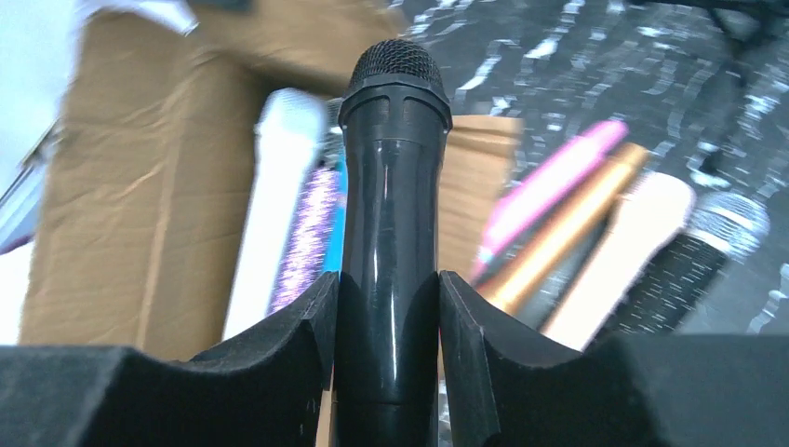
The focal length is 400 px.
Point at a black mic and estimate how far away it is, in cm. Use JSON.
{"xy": [395, 116], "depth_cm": 14.5}
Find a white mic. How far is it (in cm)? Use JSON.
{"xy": [653, 209], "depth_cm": 32.1}
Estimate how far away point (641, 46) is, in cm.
38.6
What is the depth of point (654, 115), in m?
0.371
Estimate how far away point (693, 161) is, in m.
0.357
